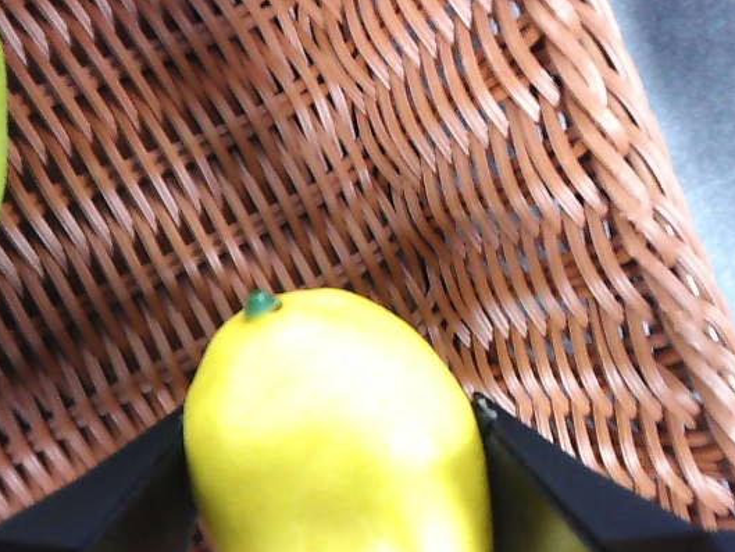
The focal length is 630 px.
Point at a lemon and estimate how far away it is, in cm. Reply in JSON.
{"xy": [335, 455], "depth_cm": 9.9}
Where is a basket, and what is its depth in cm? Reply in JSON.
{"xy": [421, 134], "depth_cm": 14.5}
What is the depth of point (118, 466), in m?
0.101
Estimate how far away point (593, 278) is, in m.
0.129
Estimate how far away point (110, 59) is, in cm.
14.8
